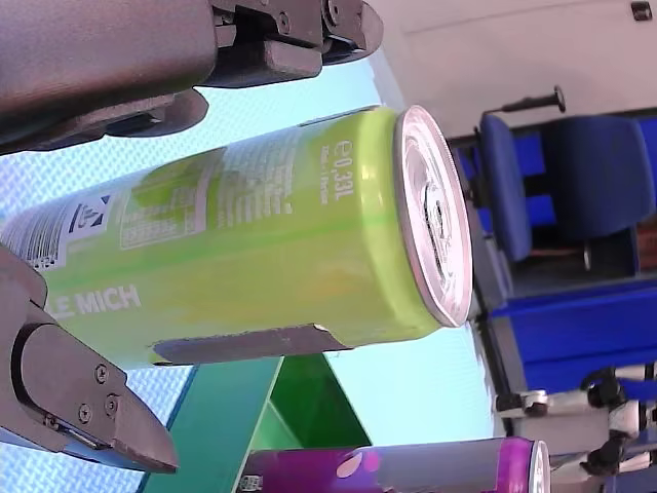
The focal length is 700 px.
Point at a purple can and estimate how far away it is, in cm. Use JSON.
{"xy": [496, 464], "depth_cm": 24.7}
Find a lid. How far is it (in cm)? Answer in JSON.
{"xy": [429, 195], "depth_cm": 15.5}
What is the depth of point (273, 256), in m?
0.150
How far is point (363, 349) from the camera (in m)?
0.483
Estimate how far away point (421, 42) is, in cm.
223.5
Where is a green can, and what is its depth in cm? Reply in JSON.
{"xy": [315, 236], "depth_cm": 14.5}
